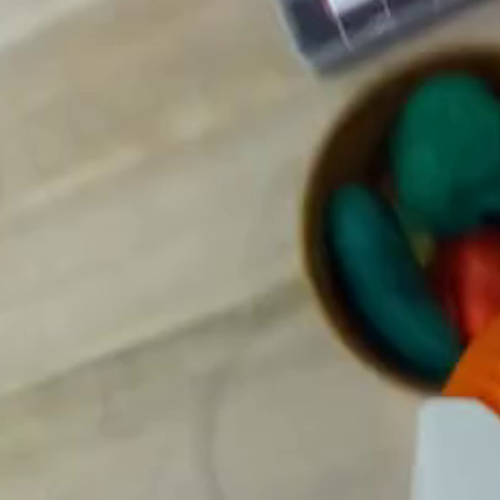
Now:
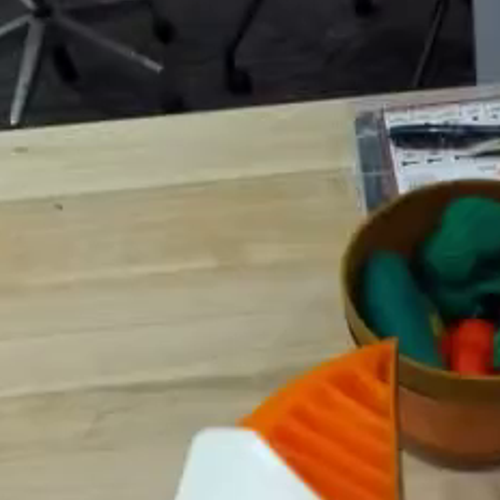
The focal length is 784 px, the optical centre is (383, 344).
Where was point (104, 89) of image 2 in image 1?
out of view
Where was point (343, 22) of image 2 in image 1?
out of view
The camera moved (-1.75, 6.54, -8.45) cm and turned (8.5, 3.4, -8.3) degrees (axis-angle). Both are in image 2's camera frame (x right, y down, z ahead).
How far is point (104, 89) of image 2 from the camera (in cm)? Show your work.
Same point in image 1: out of view, so can't triangulate
Depth ≈ 199.4 cm
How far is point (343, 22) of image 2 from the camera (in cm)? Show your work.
Same point in image 1: out of view, so can't triangulate
Depth ≈ 209.7 cm
